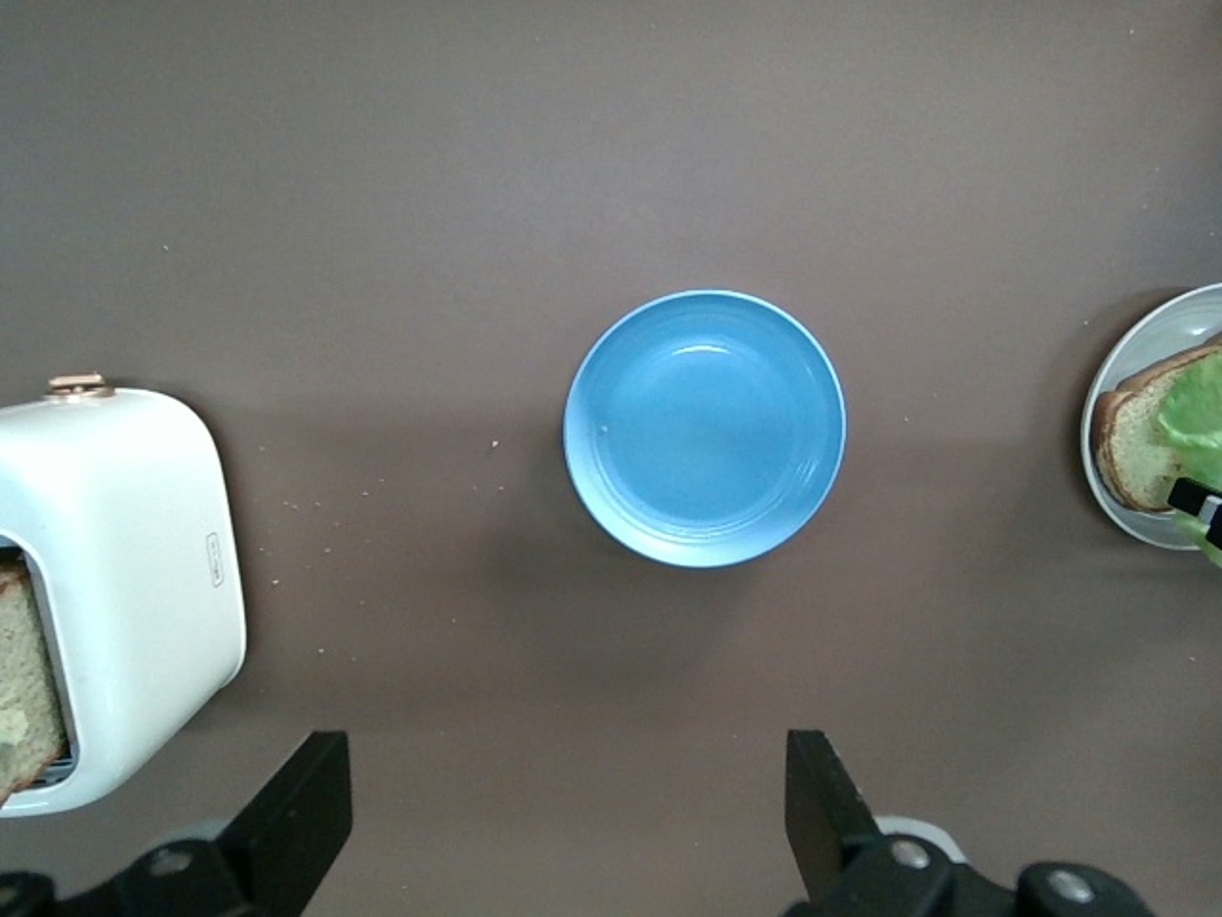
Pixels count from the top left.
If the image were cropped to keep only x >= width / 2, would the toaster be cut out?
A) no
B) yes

B

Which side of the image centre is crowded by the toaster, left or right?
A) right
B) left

B

